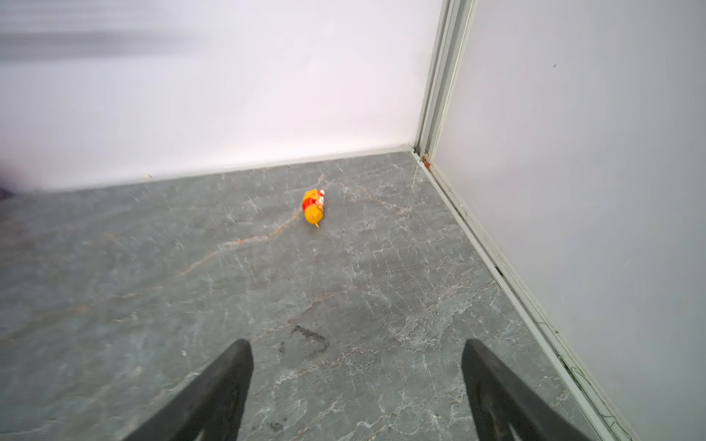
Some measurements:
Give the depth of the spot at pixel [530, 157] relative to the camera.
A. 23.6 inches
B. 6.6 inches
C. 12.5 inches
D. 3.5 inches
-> C. 12.5 inches
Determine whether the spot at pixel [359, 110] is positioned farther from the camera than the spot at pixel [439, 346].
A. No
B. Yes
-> B. Yes
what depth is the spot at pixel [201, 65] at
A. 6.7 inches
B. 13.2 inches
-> B. 13.2 inches
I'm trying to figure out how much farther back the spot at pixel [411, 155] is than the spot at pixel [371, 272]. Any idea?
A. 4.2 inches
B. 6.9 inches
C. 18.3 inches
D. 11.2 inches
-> B. 6.9 inches
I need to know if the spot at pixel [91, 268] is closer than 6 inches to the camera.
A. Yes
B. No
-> B. No
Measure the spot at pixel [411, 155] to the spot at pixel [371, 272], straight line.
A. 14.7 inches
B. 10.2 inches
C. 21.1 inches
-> B. 10.2 inches
